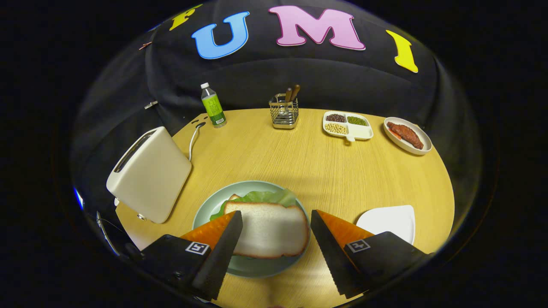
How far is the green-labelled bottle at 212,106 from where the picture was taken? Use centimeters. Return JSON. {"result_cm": 44.7}
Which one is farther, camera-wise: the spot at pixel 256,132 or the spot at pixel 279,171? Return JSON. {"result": "spot at pixel 256,132"}
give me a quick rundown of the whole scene A gripper with orange and black fingers is over a round table, with bread and lettuce on a plate in front of it. Around the table are a white appliance with a cord, a bottle, a small wire basket, a divided white dish and a dish of reddish-brown food. Behind it is dark cloth with big colourful letters on it.
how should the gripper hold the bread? Gently by the sides, without squashing it
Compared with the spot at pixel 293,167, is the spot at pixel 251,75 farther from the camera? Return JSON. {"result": true}
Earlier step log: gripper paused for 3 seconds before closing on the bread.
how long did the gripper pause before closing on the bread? 3 seconds
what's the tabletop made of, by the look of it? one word Wood
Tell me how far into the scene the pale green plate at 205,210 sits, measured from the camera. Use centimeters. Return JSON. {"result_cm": 21.6}
